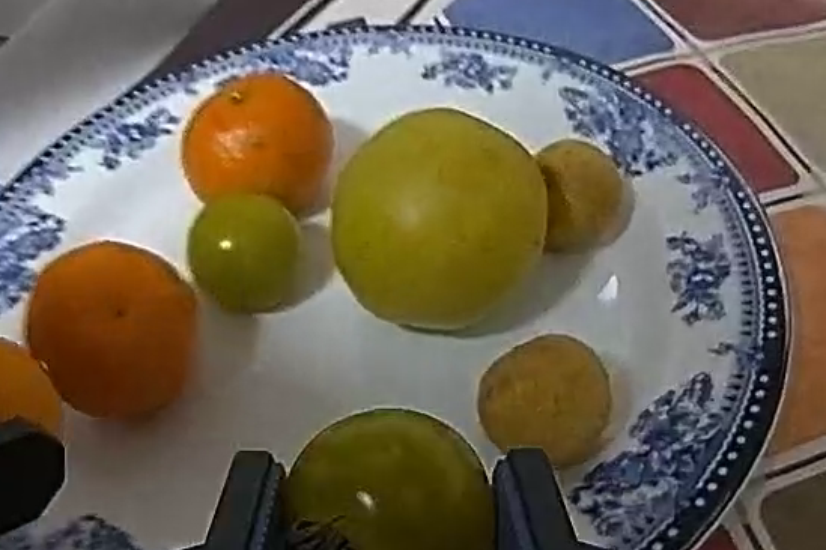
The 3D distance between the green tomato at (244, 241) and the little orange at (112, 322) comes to 42 mm.
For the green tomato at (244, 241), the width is 28 mm.
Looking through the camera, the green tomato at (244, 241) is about 225 mm away.
